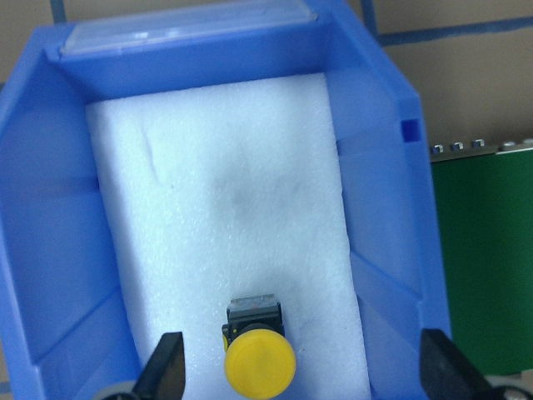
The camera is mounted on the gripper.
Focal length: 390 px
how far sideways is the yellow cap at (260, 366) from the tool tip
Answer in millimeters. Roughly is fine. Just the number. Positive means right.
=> -17
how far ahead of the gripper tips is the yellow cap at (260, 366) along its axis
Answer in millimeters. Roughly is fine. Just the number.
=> 43
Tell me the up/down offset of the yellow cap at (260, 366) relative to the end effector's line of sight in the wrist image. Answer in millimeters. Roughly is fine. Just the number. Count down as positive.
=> +36
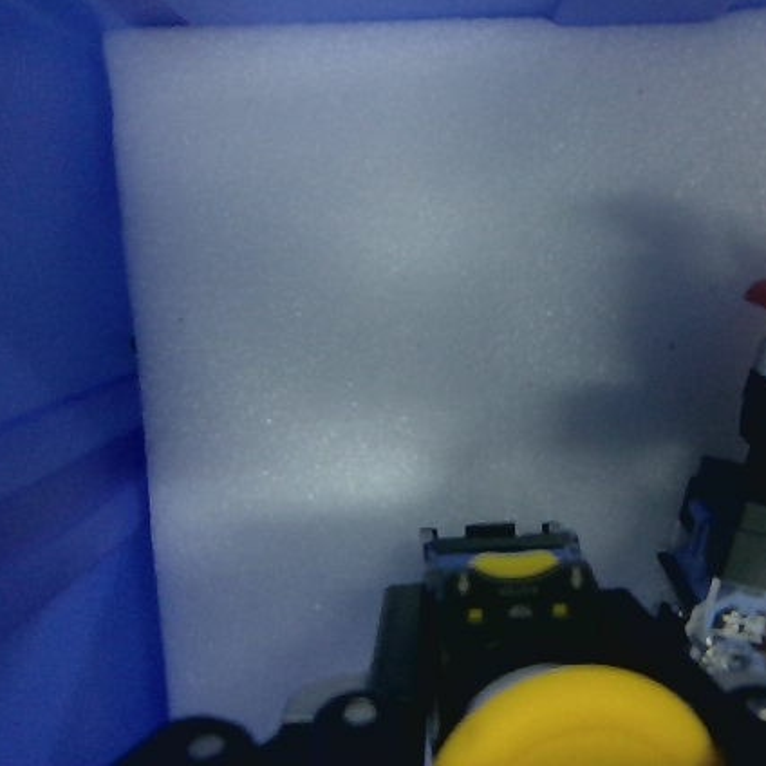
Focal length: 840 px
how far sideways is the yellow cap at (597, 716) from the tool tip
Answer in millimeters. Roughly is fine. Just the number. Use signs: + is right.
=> +6
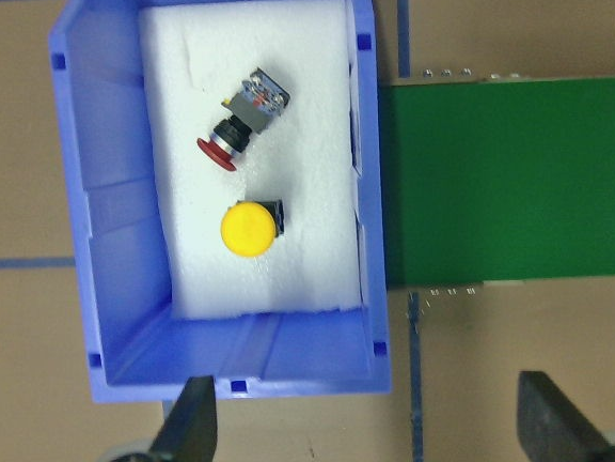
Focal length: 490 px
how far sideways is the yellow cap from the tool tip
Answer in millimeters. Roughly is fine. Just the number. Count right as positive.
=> -66
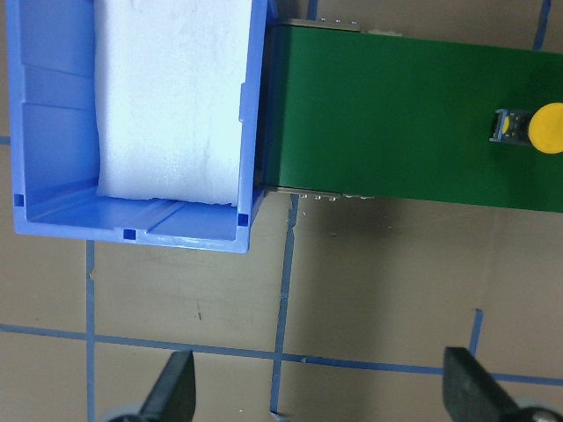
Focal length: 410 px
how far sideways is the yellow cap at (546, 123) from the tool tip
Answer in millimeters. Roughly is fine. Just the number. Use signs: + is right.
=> +200
